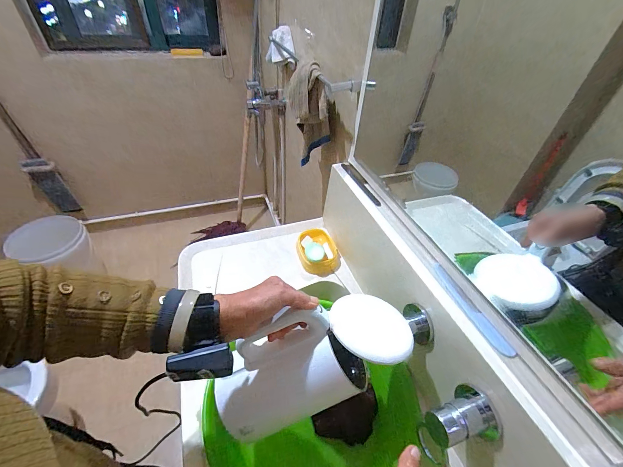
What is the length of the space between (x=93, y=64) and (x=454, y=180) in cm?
198.5

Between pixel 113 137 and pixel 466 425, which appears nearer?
pixel 466 425

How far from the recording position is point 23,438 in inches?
8.63

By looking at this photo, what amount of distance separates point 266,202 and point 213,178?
415 millimetres

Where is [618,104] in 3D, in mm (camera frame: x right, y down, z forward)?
(1517, -637, 1419)

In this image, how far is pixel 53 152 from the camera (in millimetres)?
1613

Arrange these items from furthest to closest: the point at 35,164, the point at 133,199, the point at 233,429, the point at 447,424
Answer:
the point at 133,199 > the point at 35,164 > the point at 233,429 > the point at 447,424

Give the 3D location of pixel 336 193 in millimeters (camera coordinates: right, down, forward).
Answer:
(67, -108, 770)

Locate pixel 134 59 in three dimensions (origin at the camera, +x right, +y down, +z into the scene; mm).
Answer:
(-884, -870, 1435)

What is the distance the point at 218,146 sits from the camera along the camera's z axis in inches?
75.03

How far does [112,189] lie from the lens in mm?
1904

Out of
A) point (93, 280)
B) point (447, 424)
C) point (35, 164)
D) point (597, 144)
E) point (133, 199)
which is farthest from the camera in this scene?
point (133, 199)

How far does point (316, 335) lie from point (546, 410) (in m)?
0.292

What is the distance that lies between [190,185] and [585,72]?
232.3 centimetres

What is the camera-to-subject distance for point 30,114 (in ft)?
4.597

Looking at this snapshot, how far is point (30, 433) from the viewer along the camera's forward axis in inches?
8.93

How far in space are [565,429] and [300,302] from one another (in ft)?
1.114

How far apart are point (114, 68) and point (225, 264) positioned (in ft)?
3.766

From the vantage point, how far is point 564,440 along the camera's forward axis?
1.050ft

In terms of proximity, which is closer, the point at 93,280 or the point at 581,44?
the point at 93,280

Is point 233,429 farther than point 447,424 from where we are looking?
Yes

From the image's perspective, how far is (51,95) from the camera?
4.382 ft

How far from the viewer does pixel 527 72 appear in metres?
1.746
